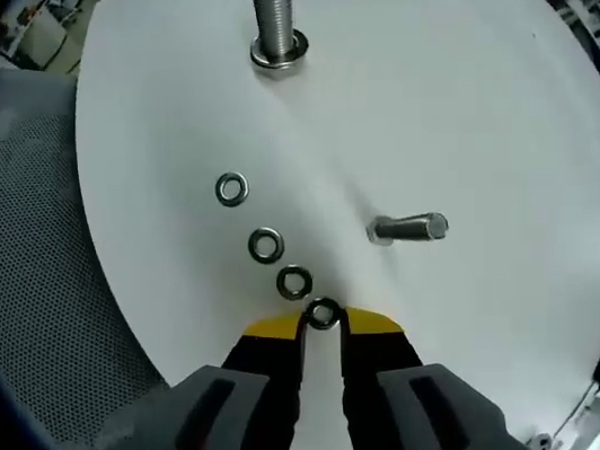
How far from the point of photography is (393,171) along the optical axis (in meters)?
0.13

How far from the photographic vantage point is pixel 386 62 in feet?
0.43

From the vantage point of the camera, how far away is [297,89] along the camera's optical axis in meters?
0.13

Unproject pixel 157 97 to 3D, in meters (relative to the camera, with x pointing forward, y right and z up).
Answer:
(0.132, -0.106, 0.089)

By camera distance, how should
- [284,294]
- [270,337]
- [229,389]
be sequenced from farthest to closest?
[284,294] → [270,337] → [229,389]

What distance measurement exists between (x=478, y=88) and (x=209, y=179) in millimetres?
215

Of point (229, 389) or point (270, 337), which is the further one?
point (270, 337)

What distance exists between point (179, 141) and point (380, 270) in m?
0.14

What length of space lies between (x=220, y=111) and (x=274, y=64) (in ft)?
0.14

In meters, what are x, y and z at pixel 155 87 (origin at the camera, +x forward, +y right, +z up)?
(0.133, -0.112, 0.100)

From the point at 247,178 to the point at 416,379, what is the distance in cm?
12.2

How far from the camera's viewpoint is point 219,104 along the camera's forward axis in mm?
131

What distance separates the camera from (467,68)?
0.13 m

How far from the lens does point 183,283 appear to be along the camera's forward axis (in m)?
0.13

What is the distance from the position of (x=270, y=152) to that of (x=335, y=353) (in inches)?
4.79

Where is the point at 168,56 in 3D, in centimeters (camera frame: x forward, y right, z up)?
(13.4, -10.9, 13.1)

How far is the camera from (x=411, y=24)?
13.2 cm

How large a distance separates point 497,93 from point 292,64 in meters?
0.18

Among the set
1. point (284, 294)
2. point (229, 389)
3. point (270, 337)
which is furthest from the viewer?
point (284, 294)

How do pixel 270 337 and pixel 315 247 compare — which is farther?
pixel 315 247

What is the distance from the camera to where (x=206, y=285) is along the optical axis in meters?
0.13

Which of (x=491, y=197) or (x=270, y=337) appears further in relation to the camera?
(x=491, y=197)

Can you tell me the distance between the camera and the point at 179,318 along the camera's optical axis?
0.13m
